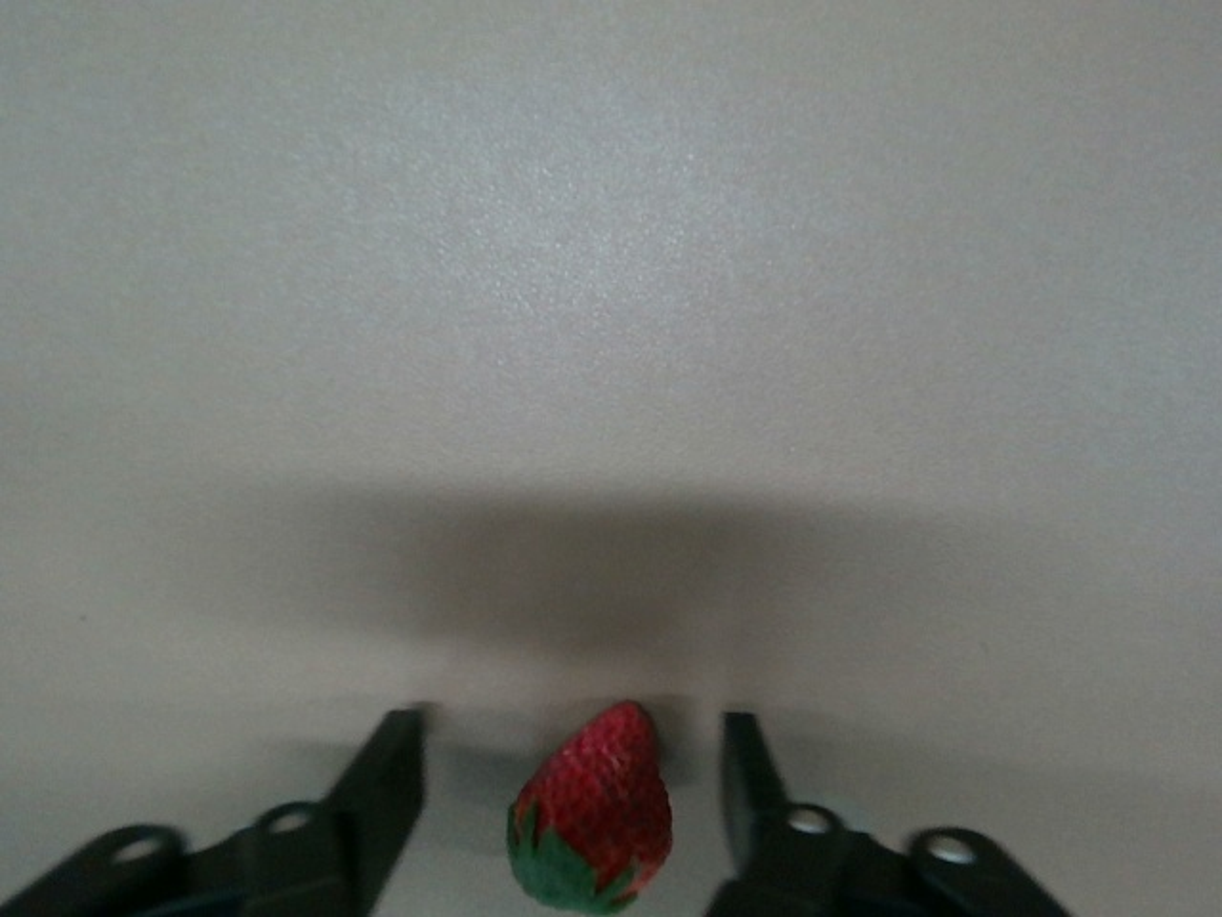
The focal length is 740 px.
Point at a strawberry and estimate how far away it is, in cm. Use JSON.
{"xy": [592, 812], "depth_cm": 13.5}
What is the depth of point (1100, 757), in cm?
15.8
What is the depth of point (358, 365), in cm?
14.6
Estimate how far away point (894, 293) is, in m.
0.147
